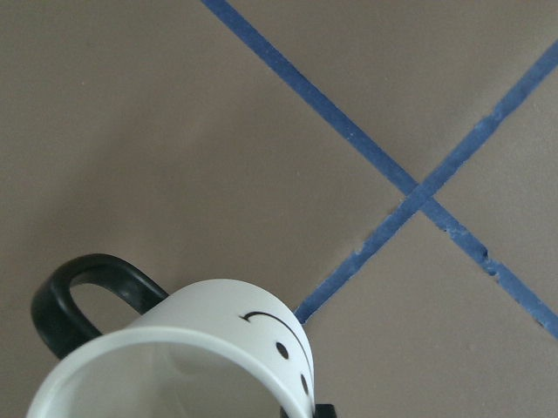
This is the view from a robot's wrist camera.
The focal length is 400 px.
Give an estimate of the distance between the point at (136,22) and the point at (241,166).
a: 153 mm b: 71 mm c: 104 mm d: 48 mm
c: 104 mm

How far is the point at (326,338) located from the point at (528,311)?
a: 181 mm b: 112 mm
b: 112 mm

What's the camera's distance to the point at (241,166)?
a: 232 mm b: 144 mm
a: 232 mm

Guess how far the point at (31,84) is from the lens.
a: 419 mm b: 137 mm c: 240 mm
c: 240 mm

